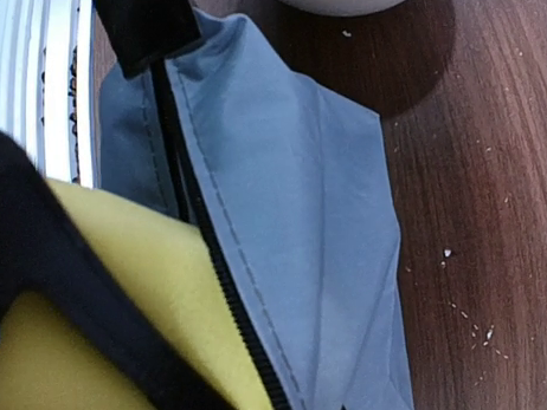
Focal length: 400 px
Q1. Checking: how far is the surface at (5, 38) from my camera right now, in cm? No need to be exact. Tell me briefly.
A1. The depth of the surface at (5, 38) is 25 cm.

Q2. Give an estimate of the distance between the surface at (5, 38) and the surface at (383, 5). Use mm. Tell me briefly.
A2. The straight-line distance between the surface at (5, 38) and the surface at (383, 5) is 275 mm.

